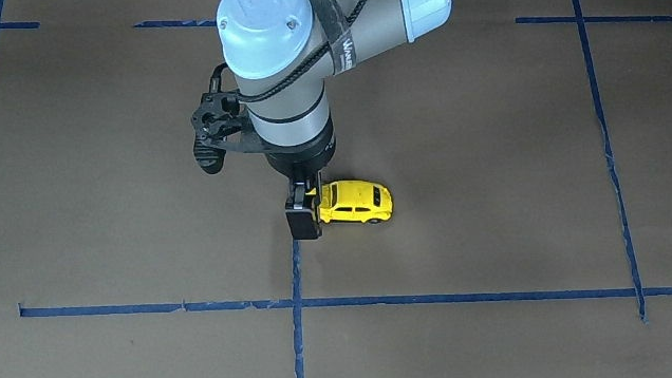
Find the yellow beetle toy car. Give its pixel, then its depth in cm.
(342, 201), 85.2 cm
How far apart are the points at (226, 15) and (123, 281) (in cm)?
39.1
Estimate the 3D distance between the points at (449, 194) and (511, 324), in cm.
17.4
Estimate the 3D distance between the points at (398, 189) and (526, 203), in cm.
15.9
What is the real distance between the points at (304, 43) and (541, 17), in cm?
54.9
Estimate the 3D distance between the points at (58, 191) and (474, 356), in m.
0.529
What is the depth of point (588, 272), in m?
0.867
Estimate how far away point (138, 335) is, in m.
0.810
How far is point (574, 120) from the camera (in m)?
0.953
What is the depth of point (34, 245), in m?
0.849
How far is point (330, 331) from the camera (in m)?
0.818
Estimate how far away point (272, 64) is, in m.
0.580
